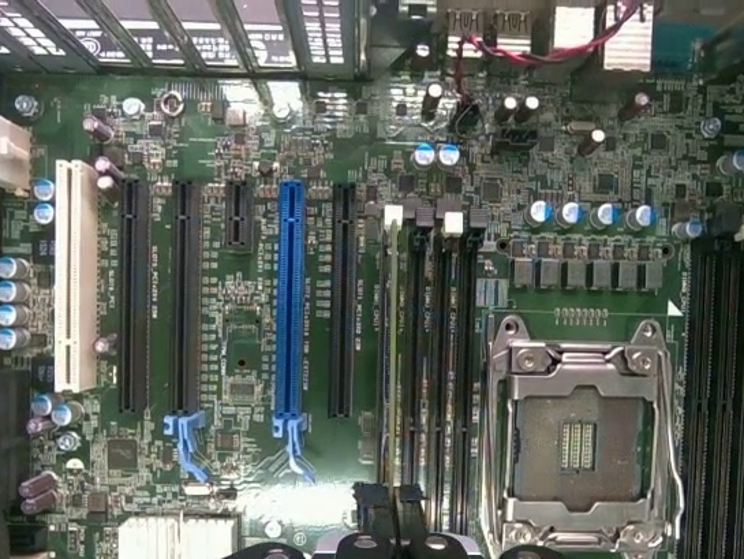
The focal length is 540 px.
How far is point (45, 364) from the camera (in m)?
0.211
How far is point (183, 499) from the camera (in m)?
0.217
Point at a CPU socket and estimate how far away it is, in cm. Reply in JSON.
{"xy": [579, 470], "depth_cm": 21.6}
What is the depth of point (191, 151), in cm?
21.2
